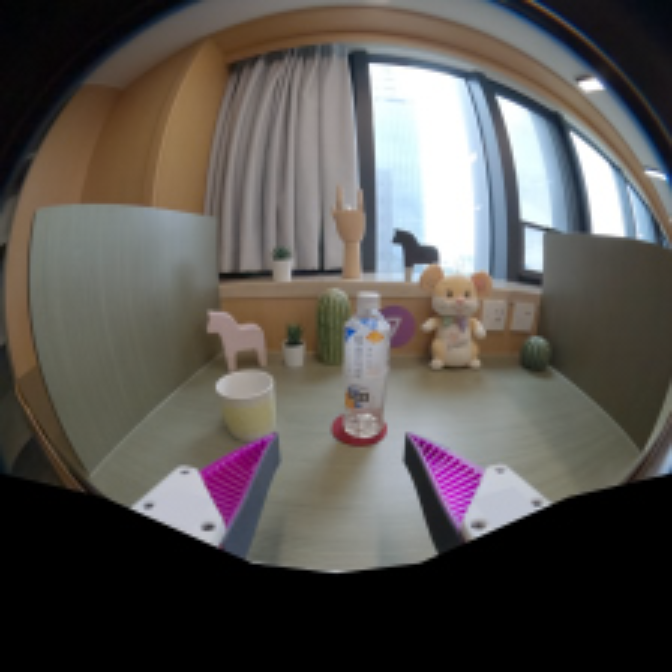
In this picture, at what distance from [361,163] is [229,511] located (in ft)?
4.153

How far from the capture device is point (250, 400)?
346 mm

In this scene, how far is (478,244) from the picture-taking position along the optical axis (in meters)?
1.228

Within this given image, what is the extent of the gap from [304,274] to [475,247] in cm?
94.6

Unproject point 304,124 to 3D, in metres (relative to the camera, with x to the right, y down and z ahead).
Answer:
(-0.131, -0.855, 0.799)

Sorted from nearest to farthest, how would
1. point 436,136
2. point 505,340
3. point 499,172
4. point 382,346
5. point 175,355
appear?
point 382,346, point 175,355, point 505,340, point 499,172, point 436,136

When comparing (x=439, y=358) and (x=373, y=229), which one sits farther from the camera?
(x=373, y=229)

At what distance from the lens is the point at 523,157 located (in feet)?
3.115

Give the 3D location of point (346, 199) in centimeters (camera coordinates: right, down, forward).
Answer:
(3.8, -53.3, 93.6)

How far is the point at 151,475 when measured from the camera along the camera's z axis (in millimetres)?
259

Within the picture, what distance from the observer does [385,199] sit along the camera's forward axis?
45.50 inches

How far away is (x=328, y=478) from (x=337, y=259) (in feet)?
2.589

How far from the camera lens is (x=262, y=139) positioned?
80.2cm

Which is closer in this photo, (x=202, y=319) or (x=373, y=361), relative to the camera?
(x=373, y=361)

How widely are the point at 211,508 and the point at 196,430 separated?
0.380 metres

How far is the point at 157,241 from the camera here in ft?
1.335

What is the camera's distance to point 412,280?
2.302 ft

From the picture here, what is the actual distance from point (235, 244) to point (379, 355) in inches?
31.44

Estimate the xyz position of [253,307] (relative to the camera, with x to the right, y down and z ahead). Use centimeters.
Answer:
(-23.5, -7.8, 71.3)

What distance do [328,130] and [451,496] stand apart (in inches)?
46.28

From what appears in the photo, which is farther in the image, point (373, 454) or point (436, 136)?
point (436, 136)

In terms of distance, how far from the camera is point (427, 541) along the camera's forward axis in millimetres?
197

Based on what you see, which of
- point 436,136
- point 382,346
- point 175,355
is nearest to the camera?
point 382,346
